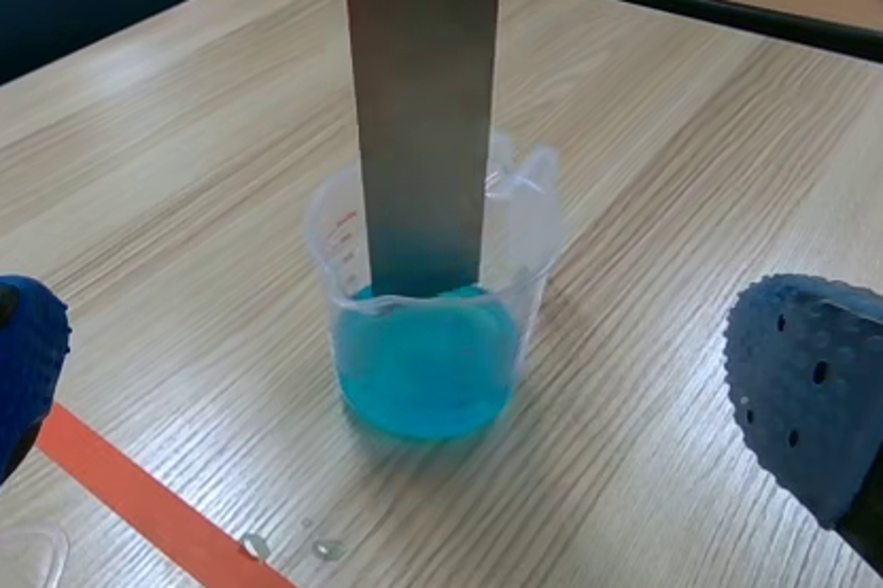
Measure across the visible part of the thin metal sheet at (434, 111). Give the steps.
Actual span ≈ 3.8 cm
Endpoints: (357, 111), (489, 111)
Span in the image = 489 − 357 = 132 px
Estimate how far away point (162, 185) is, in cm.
48.8
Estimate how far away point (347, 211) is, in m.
0.334
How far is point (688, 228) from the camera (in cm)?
43.2
